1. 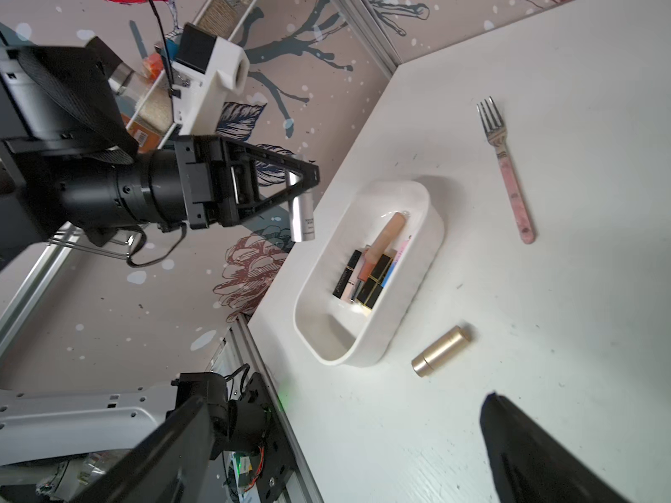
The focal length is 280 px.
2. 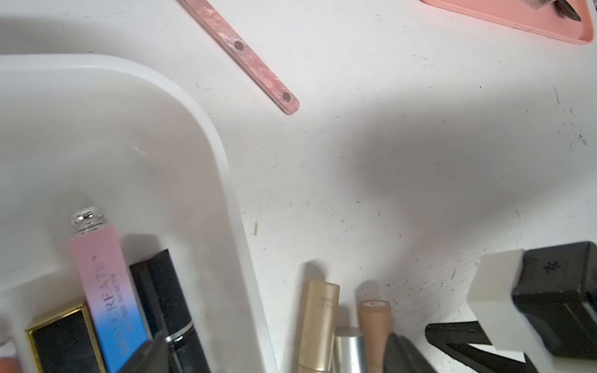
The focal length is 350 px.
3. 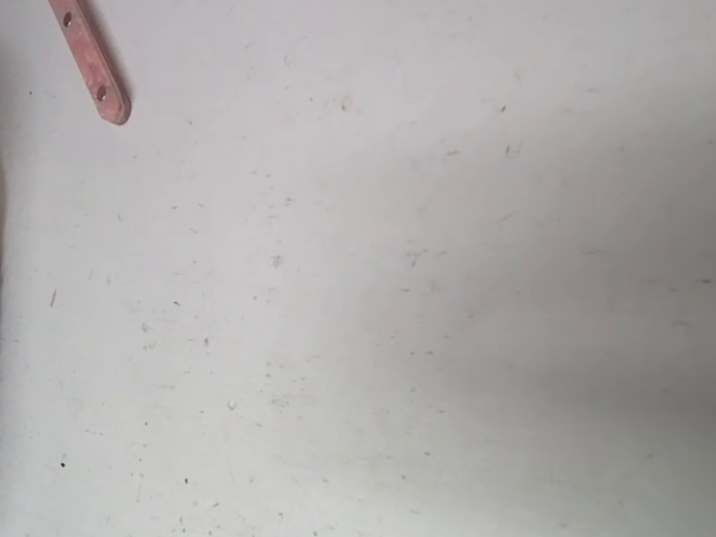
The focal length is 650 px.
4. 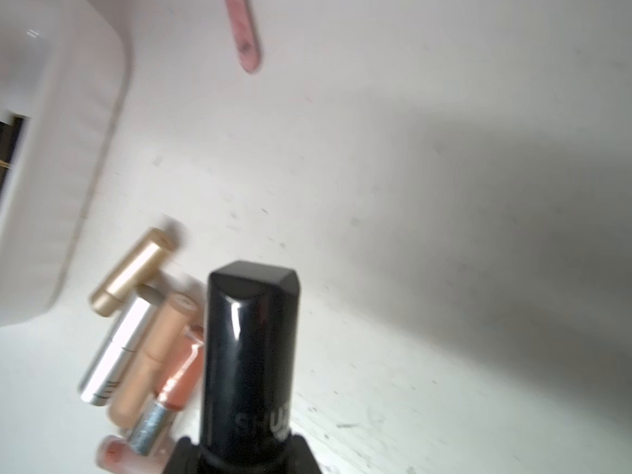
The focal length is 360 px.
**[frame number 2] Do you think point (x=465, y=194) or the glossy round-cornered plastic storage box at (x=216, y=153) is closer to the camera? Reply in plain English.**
Comparing point (x=465, y=194) and the glossy round-cornered plastic storage box at (x=216, y=153), the smaller distance from the camera belongs to the glossy round-cornered plastic storage box at (x=216, y=153).

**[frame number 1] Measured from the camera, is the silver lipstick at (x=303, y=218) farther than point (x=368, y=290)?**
Nope

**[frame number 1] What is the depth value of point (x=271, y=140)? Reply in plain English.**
The range from the camera to point (x=271, y=140) is 66.7 centimeters.

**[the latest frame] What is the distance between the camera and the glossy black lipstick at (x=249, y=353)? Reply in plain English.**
The glossy black lipstick at (x=249, y=353) is at a depth of 7.1 centimeters.

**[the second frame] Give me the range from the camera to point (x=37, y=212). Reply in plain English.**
Seen from the camera, point (x=37, y=212) lies at a depth of 16.3 centimeters.

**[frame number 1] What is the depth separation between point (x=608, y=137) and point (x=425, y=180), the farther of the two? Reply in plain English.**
Point (x=425, y=180) is more remote from the camera than point (x=608, y=137) by 16.9 centimeters.

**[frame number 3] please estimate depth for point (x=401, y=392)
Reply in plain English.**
In camera coordinates, point (x=401, y=392) has a depth of 17.9 centimeters.

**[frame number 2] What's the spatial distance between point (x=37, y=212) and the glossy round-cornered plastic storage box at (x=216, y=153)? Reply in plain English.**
The actual distance between point (x=37, y=212) and the glossy round-cornered plastic storage box at (x=216, y=153) is close to 9.6 centimeters.

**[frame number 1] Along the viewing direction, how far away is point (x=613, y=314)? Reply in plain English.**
From the lens, point (x=613, y=314) is about 21.8 centimeters away.

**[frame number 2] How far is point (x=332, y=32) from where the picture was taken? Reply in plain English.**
The depth of point (x=332, y=32) is 28.2 centimeters.

